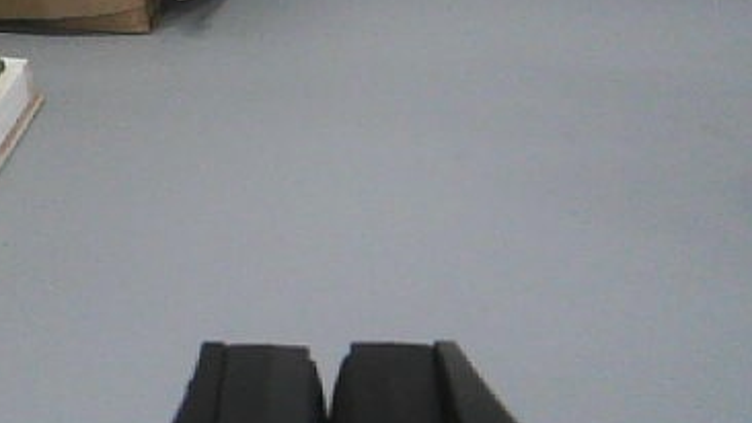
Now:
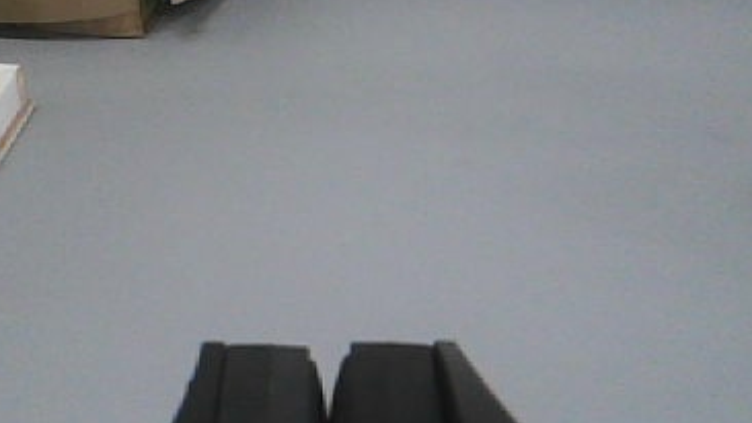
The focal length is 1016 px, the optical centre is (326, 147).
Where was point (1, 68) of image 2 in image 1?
[10, 62]
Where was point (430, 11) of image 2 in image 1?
[432, 8]
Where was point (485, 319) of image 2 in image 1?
[486, 307]
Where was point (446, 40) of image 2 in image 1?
[448, 36]
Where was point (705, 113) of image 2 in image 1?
[704, 109]
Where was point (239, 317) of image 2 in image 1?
[244, 304]
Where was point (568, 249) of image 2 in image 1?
[567, 240]
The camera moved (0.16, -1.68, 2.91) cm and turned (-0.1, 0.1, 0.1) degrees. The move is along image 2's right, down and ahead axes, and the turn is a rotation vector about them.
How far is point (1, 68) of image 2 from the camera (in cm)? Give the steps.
Same point in image 1: (10, 62)
Lens distortion: small
With the camera's turn undone = (10, 62) rotated by (0.1, -0.1, -0.1) degrees = (8, 61)
Parallax in x = 8 - 1 = 7 px, too small to triangulate
Depth by eye ≈ 184.7 cm
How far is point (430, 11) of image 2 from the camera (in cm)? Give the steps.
Same point in image 1: (432, 8)
Lens distortion: small
With the camera's turn undone = (432, 8) rotated by (0.1, -0.1, -0.1) degrees = (430, 6)
Parallax in y = 6 - 11 = -5 px, too small to triangulate
Depth by eye ≈ 232.4 cm
